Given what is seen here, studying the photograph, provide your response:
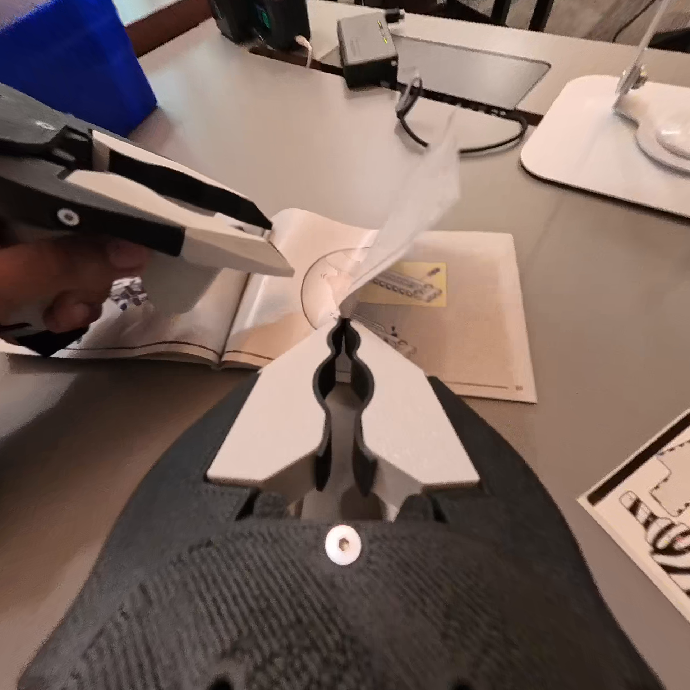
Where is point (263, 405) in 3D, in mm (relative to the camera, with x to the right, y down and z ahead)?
(-23, 17, 83)

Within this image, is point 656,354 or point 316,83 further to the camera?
point 316,83

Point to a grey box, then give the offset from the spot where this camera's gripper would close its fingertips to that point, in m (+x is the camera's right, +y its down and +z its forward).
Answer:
(366, 48), offset (0.024, -0.317, 0.171)

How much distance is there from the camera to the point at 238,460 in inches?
2.68

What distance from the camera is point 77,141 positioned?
0.134 meters

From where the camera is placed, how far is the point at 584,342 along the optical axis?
6.78 inches

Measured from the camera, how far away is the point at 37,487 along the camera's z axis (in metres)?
0.168

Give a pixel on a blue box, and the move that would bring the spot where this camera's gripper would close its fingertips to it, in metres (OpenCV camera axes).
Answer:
[67,59], offset (-0.255, -0.247, 0.113)

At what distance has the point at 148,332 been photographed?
17.6 centimetres

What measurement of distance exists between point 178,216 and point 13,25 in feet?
0.942

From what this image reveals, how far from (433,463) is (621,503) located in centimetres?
13.7

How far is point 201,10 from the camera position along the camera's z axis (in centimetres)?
47.9

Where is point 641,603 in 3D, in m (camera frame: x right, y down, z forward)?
(0.123, 0.107, 0.120)

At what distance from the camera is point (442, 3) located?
1.634 meters

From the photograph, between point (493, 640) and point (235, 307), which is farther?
point (235, 307)

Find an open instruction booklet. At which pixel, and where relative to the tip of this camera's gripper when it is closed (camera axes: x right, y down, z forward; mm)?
(474,336), offset (81, 9, 28)

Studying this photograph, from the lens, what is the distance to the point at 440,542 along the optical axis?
50mm

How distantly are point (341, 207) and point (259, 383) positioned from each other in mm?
204

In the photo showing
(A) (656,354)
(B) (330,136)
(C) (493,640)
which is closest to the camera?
(C) (493,640)

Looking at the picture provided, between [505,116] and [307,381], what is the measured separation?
1.131 ft
